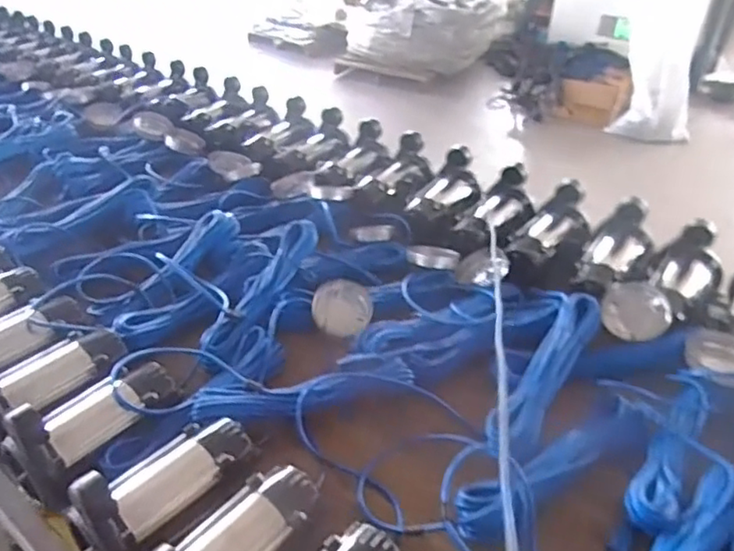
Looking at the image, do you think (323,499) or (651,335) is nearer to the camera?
(323,499)

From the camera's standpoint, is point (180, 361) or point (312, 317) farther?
point (312, 317)

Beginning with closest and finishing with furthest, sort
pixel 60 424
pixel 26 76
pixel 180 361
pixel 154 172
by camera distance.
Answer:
pixel 60 424 → pixel 180 361 → pixel 154 172 → pixel 26 76

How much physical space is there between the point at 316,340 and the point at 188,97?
107.0cm

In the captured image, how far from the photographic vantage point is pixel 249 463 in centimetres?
79.6

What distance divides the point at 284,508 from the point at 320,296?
0.421 meters

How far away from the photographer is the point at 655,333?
1.062 m

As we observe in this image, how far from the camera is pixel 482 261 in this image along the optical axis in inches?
48.21

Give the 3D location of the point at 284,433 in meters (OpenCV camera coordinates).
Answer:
(-0.118, 0.225, 0.864)

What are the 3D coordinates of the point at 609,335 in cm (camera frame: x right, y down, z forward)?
(41.4, 10.4, 108.4)

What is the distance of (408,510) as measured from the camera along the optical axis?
831 millimetres

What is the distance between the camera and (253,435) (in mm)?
845

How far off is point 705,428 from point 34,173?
1.473 meters

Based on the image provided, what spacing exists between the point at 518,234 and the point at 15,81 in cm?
165.0

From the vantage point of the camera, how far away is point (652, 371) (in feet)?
3.366

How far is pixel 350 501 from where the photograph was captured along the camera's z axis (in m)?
0.831

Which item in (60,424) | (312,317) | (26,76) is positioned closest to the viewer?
(60,424)

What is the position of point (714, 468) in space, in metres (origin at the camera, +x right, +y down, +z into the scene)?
(0.466, 0.260, 0.861)

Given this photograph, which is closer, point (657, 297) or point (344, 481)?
point (344, 481)

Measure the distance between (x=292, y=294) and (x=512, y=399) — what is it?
41.4cm

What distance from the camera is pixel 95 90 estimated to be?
5.922ft

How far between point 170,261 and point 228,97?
840mm

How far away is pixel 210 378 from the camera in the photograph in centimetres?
97.0
